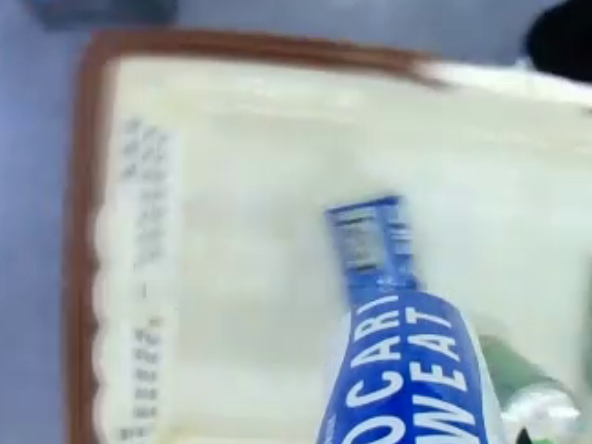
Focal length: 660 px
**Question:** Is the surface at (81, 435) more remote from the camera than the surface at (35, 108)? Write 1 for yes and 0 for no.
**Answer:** 0

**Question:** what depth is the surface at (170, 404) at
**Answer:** 47.2 cm

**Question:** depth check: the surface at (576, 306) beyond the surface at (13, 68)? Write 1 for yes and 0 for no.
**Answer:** 0

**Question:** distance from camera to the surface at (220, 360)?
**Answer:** 47.6 cm

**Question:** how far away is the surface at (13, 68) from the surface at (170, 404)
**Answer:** 109.9 cm

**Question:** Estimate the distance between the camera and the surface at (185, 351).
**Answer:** 47.6 cm

